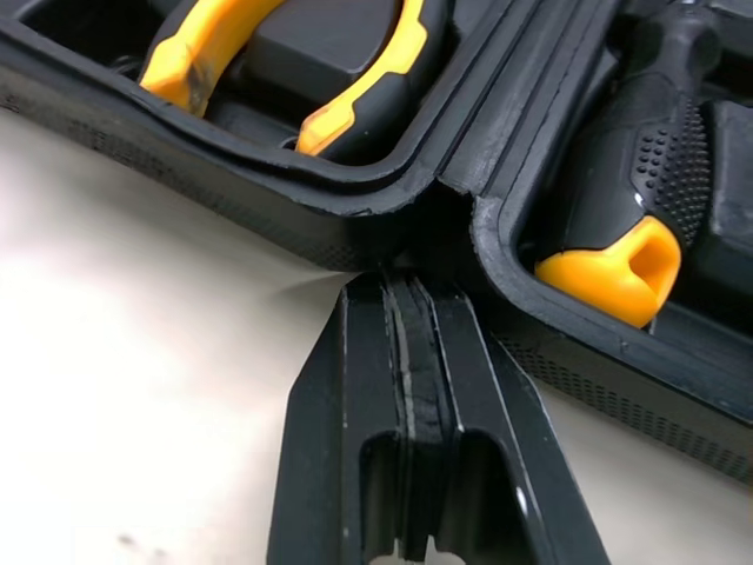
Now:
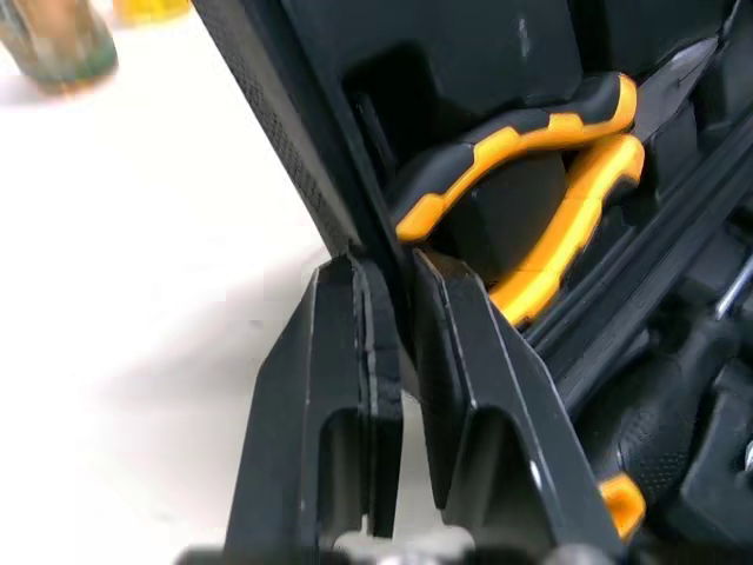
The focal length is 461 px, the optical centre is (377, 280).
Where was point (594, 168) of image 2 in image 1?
out of view
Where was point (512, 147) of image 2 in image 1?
out of view
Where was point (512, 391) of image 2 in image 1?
on the gripper
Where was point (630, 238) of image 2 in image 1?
out of view
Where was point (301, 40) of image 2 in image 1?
moved
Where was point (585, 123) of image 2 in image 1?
out of view
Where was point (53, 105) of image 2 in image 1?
out of view
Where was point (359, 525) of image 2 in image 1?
on the gripper
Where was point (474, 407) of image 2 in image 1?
on the gripper
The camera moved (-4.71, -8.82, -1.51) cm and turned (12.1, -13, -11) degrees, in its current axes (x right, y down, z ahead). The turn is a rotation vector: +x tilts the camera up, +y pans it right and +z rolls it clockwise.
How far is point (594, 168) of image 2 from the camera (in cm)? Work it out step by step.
In image 1: out of view, so can't triangulate
Depth ≈ 11.9 cm
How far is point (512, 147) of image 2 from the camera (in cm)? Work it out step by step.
In image 1: out of view, so can't triangulate
Depth ≈ 9.9 cm
